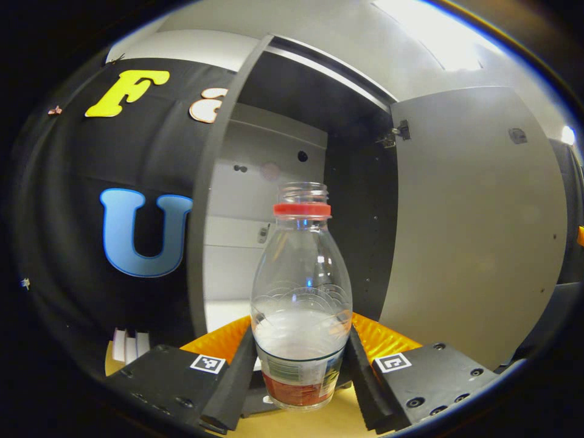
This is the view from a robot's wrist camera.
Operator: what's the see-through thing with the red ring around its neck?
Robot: a plastic bottle
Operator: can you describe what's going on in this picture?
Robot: a gripper with two dark fingers is holding a clear, uncapped plastic bottle in front of an open cabinet. the cabinet door is swung out to the right, and on the left there's a black cloth with colourful letters on it. a bright ceiling light shines from above.
Operator: Give me the direct distance from the surface at (x=357, y=253) to the bottle seen at (x=302, y=292). I need it in centimetres.
Robot: 40.2 centimetres
Operator: Is the surface at (x=357, y=253) at less than 80 centimetres from the camera?
Robot: Yep
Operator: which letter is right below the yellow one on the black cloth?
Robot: the blue letter u
